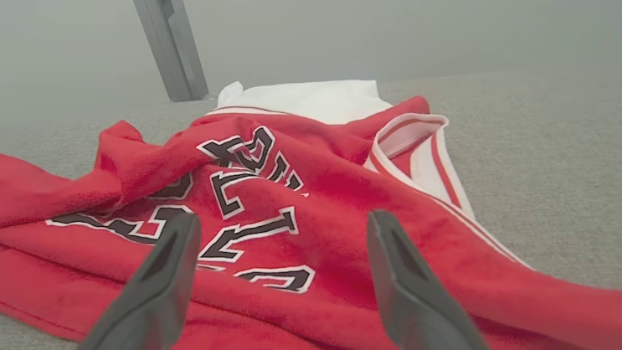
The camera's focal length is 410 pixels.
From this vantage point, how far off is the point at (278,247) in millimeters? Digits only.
187
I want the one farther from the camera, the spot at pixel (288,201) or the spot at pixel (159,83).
spot at pixel (159,83)
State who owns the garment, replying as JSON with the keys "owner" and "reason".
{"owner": null, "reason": "The photo doesn't show who owns the garment, so I can't tell."}
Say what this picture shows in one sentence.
A crumpled red garment with black-and-white lettering and striped white trim lies on a grey surface in front of two gripper fingers.
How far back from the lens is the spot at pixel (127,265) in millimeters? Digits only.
171
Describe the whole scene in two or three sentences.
A red garment with black letters outlined in white is spread out in folds on a grey surface, with striped white trim visible on its right side. Something white lies behind it, and a grey post-like object stands at the upper left. Two dark gripper fingers reach in from the bottom of the view.
